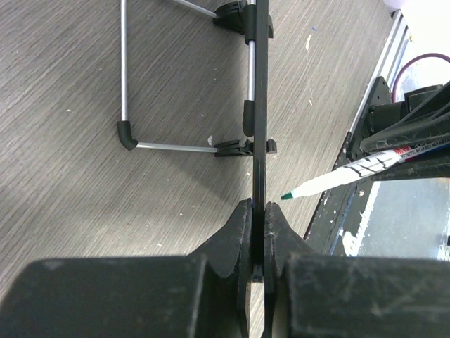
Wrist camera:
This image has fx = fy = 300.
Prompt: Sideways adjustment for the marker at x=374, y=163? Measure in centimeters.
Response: Right: 6.5 centimeters

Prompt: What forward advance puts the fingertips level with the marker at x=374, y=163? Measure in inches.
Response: ~1.1 inches

